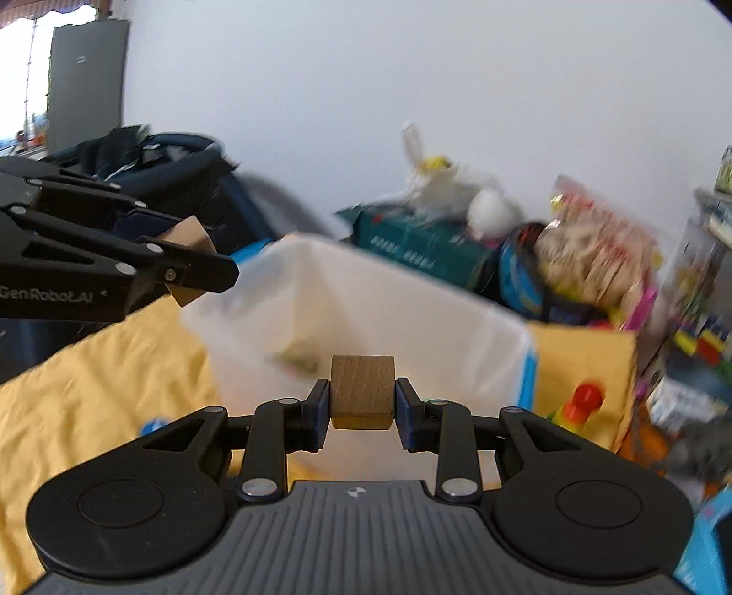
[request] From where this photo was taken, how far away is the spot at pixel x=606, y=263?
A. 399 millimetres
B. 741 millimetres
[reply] A.
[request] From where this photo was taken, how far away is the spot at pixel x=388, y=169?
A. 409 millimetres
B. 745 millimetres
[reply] B.
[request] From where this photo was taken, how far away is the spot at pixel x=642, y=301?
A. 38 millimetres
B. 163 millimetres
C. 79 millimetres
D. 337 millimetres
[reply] D.
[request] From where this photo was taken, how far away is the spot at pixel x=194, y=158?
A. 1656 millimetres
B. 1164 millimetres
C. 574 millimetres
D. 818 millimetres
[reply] C.
